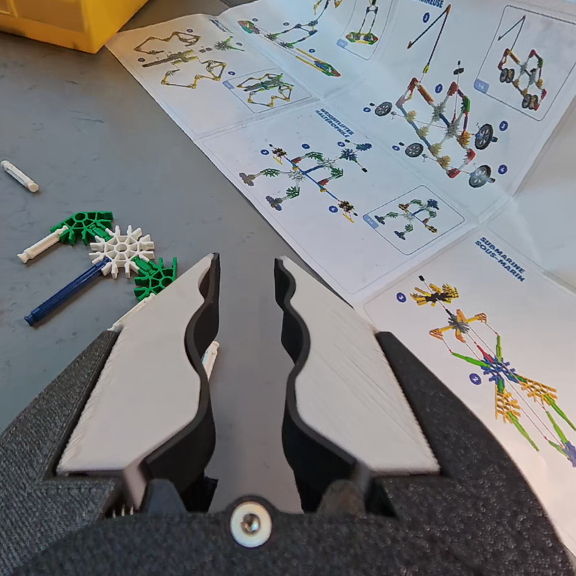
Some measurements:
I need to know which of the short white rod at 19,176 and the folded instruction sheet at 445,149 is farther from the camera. The folded instruction sheet is further away.
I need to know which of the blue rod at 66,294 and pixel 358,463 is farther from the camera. The blue rod at 66,294 is further away.
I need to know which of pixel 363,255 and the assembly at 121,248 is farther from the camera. Pixel 363,255 is further away.
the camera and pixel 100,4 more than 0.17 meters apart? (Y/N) Y.
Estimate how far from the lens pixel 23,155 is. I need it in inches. It's about 9.5 inches away.
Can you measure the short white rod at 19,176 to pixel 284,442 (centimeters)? Straight line: 25.4 centimeters.
